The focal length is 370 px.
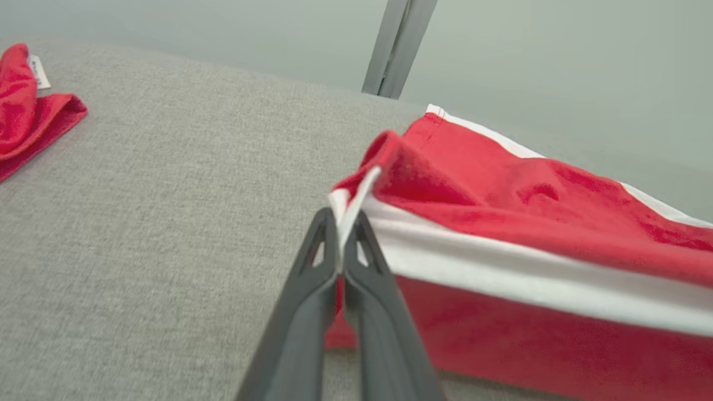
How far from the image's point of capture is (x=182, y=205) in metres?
0.194

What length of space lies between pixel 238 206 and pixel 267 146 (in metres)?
0.063

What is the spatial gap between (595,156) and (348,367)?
38.4 cm

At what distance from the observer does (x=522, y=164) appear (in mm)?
318

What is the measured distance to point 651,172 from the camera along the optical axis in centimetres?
43.2

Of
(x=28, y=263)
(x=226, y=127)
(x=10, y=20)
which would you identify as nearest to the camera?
(x=28, y=263)

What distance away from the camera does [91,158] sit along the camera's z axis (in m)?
0.200

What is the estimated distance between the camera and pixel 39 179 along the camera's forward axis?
0.591 feet

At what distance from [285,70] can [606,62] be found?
58.6 centimetres

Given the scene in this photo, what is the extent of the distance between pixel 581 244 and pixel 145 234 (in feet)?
0.592

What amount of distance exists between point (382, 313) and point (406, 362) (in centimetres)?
1.1

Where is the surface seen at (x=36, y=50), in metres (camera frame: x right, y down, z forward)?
(-0.269, -0.127, 0.284)

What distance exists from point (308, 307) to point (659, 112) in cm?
98.3

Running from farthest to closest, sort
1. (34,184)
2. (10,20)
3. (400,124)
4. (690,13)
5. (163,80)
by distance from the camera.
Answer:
(690,13) > (10,20) > (400,124) > (163,80) > (34,184)

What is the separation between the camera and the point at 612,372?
16.0cm

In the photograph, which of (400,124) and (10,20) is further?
(10,20)

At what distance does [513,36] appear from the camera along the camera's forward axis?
649 mm

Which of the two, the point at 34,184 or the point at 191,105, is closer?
the point at 34,184

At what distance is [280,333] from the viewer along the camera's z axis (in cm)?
6.5

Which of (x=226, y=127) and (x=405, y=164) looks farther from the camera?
(x=226, y=127)

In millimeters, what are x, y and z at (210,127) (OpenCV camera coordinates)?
(-101, -51, 251)

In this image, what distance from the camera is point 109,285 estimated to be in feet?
0.498

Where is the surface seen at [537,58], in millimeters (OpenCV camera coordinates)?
(324, -255, 683)
